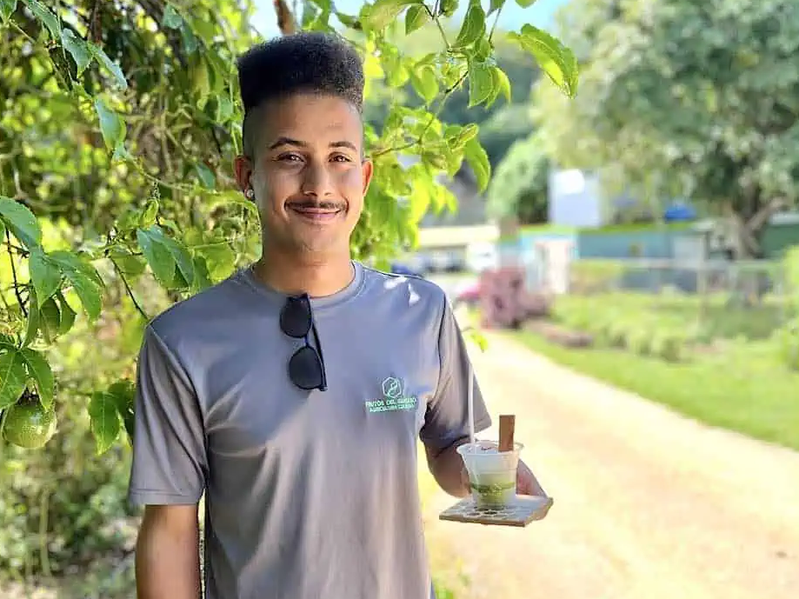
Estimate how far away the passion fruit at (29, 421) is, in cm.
110.5
